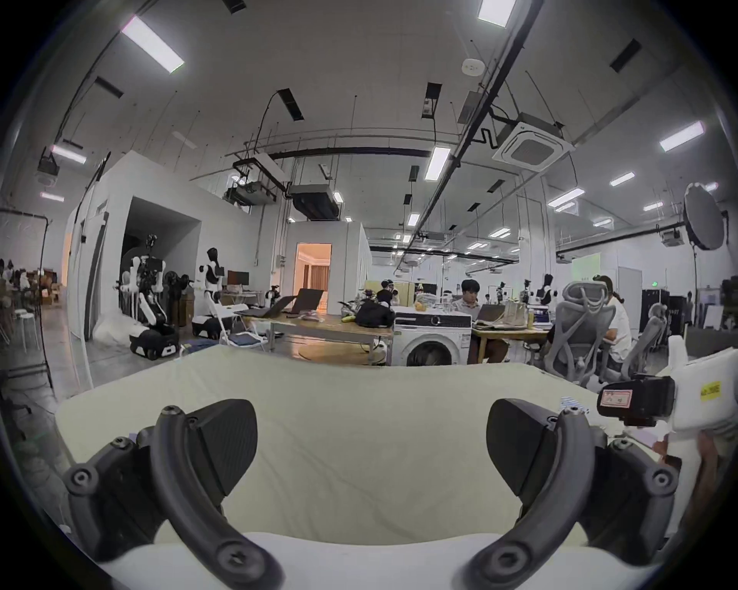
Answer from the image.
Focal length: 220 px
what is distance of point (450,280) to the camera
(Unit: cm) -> approximately 872.9 centimeters
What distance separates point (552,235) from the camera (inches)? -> approximately 206.2 inches
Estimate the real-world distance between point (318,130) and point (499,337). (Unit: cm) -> approximately 621.5 centimeters
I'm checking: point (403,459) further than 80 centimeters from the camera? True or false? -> false
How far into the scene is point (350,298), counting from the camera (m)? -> approximately 6.525 meters
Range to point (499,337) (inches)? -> approximately 57.4 inches
